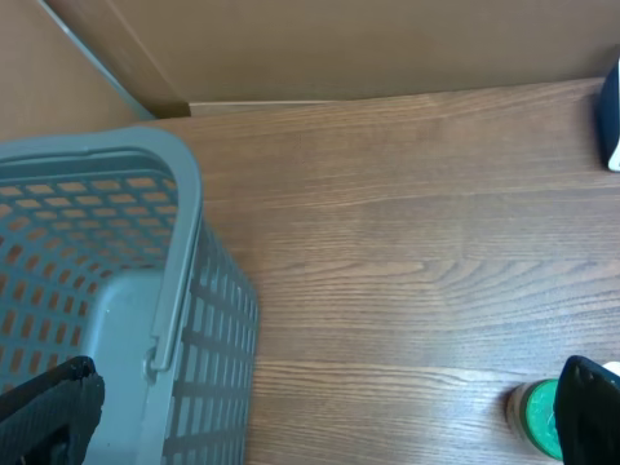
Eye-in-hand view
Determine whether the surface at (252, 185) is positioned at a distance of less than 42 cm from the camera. no
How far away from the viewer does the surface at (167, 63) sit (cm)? 65.0 cm
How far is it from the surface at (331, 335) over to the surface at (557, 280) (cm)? 26.4 cm
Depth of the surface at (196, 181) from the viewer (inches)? 11.1 in
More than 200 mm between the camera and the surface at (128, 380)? yes
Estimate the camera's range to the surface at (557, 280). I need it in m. 0.471 m
